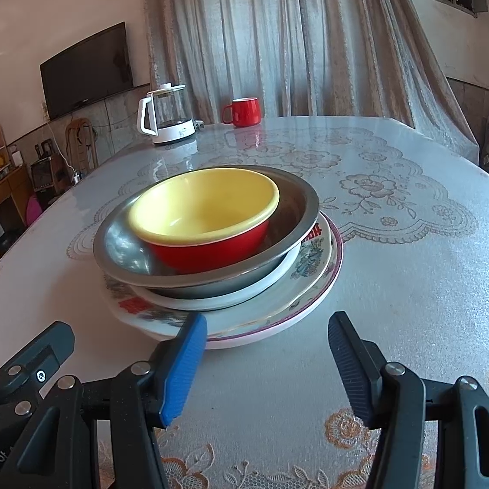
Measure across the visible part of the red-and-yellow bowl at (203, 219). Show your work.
Actual size ≈ 9.8 cm
Edges: (142, 240), (279, 196)
Apparent size = √((279 − 142)² + (240 − 196)²) = 144 px
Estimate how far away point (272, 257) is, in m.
0.142
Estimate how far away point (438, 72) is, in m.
1.303
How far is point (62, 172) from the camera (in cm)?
189.9
